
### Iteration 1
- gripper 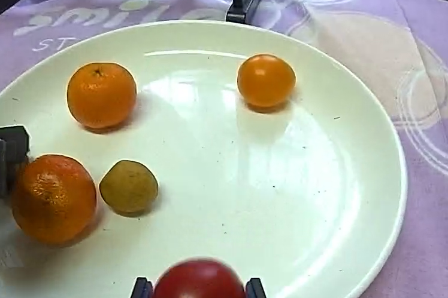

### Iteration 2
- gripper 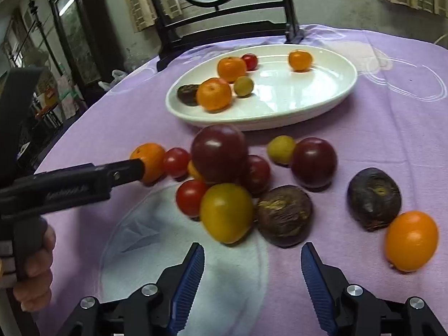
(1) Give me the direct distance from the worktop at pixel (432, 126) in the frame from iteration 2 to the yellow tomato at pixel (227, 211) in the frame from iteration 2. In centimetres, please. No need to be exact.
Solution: 24 cm
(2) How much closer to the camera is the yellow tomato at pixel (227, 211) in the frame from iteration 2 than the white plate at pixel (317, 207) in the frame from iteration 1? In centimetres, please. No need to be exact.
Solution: 5 cm
